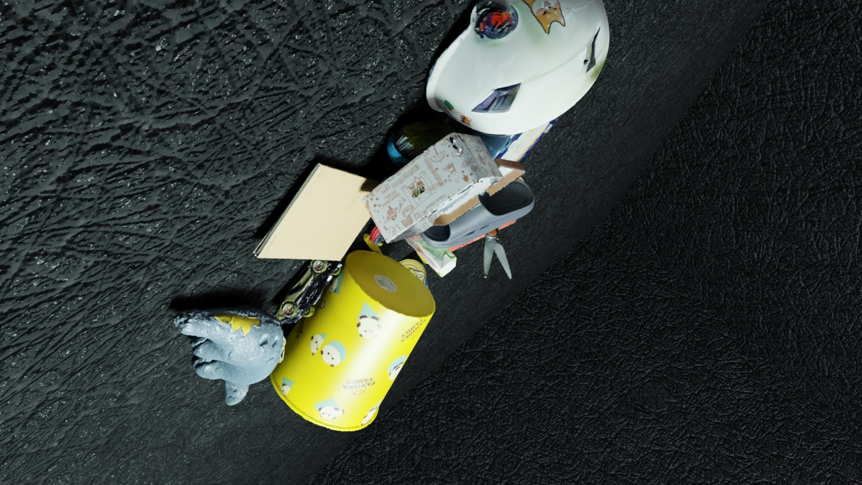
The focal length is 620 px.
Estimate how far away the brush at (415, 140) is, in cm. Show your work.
Opposite edges: (391, 162), (446, 123)
Physical size across the view ~ 9.9 cm
Size in the image = sqrt((446 - 391)**2 + (162 - 123)**2) = 67 px
Depth = focal length * physical size / size in the image = 620 * 9.9 / 67 = 91.6 cm
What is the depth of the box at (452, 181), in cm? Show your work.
Opposite edges: (376, 227), (489, 152)
Physical size across the view ~ 21.0 cm
Size in the image = sqrt((489 - 376)**2 + (227 - 152)**2) = 136 px
Depth = focal length * physical size / size in the image = 620 * 21.0 / 136 = 95.7 cm
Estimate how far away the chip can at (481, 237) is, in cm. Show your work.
Opposite edges: (406, 240), (515, 222)
Physical size across the view ~ 23.0 cm
Size in the image = sqrt((515 - 406)**2 + (240 - 222)**2) = 110 px
Depth = focal length * physical size / size in the image = 620 * 23.0 / 110 = 129.6 cm
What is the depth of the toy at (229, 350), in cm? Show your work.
Opposite edges: (175, 326), (281, 326)
Physical size across the view ~ 16.1 cm
Size in the image = 281 - 175 = 106 px
Depth = focal length * physical size / size in the image = 620 * 16.1 / 106 = 94.2 cm
